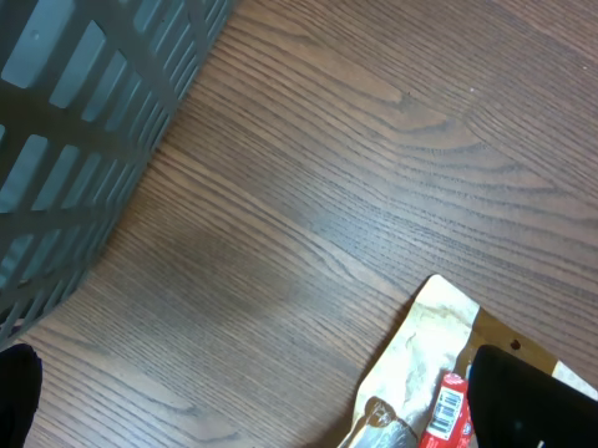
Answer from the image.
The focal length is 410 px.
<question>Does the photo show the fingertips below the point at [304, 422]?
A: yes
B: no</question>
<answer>B</answer>
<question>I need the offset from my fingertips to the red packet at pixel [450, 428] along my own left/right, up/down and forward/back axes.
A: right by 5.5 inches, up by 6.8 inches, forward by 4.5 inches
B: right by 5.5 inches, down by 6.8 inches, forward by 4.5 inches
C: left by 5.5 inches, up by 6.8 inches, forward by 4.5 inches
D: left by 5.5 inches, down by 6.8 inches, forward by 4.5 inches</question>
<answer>B</answer>
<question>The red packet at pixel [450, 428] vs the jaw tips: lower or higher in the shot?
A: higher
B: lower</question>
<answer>B</answer>
